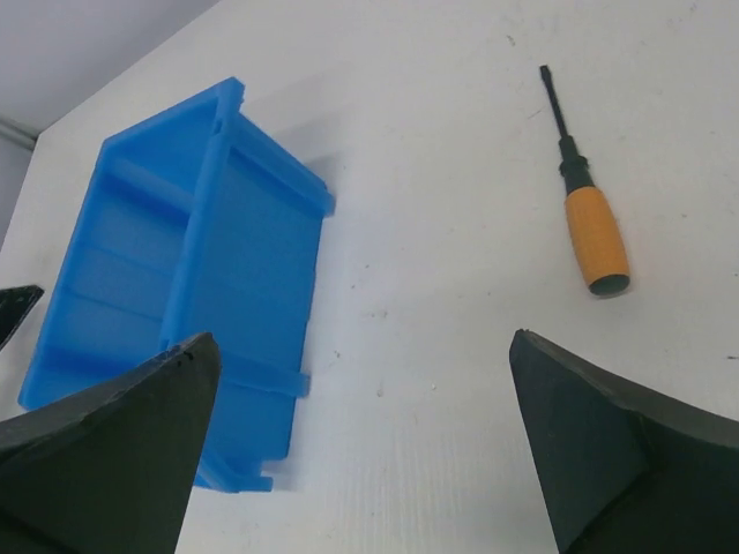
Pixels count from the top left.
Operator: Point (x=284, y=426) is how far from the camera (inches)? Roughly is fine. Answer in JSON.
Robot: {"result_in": 12}
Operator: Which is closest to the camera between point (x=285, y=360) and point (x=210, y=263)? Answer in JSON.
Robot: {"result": "point (x=210, y=263)"}
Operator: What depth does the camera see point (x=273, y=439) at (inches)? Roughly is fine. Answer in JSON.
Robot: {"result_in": 12}
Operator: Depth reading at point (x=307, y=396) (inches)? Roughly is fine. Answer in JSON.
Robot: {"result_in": 13}
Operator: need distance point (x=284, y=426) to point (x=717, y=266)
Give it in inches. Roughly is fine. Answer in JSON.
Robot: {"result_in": 10}
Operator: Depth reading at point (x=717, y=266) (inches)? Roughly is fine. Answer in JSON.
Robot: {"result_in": 9}
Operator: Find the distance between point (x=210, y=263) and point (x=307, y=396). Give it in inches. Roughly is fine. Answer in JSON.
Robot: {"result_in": 4}
